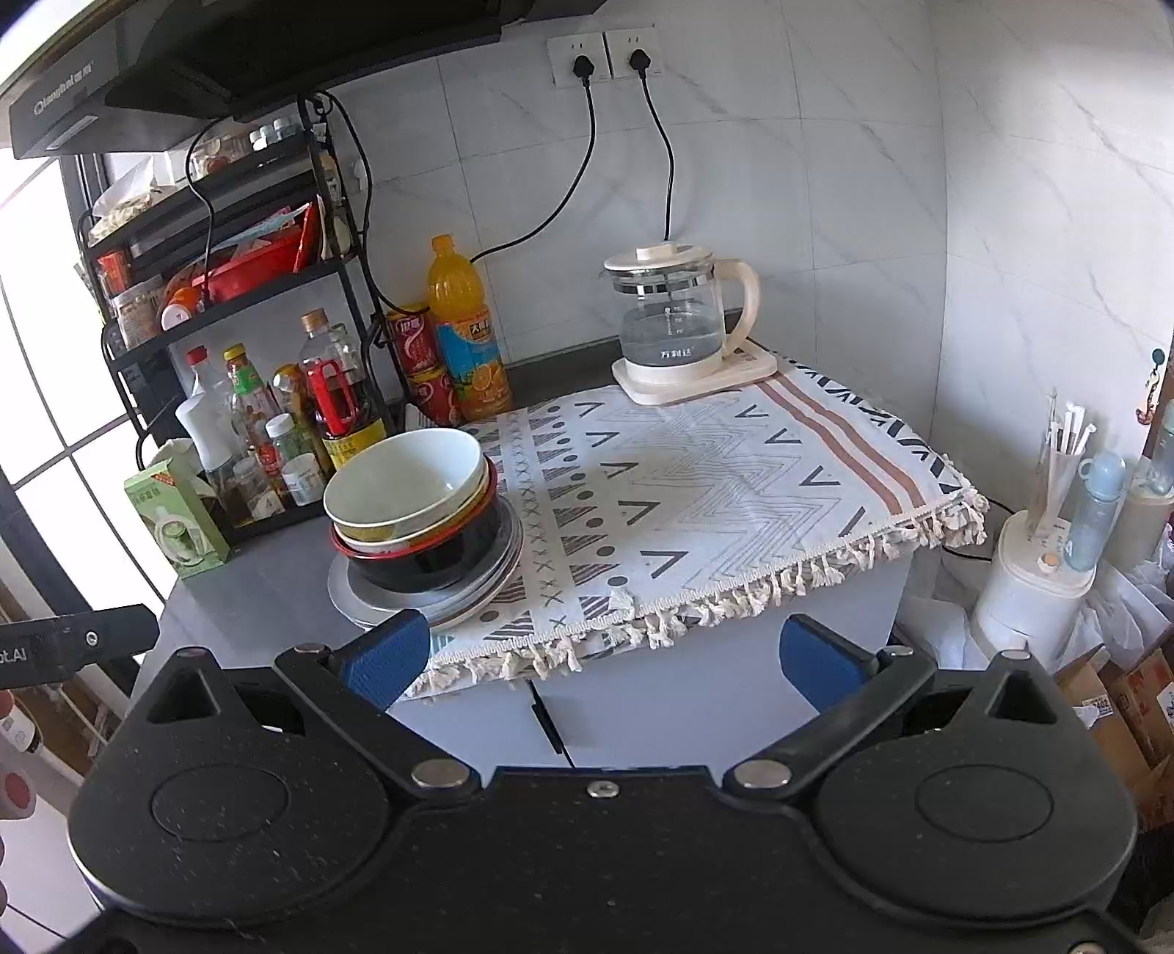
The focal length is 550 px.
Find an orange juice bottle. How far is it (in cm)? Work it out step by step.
Position in the image: (462, 323)
Endpoints: (435, 333), (491, 319)
Size in the image = √((491 − 435)² + (333 − 319)²) = 58 px
Actual size ≈ 8.1 cm
Distance = focal length × actual size / size in the image = 550 × 8.1 / 58 = 76.8 cm
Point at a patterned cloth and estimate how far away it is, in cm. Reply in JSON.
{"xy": [662, 521], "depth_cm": 54.2}
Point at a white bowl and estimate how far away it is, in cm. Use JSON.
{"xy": [409, 481], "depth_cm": 51.2}
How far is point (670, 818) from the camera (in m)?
0.050
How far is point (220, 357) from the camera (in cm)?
69.5
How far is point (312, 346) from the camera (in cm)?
58.7
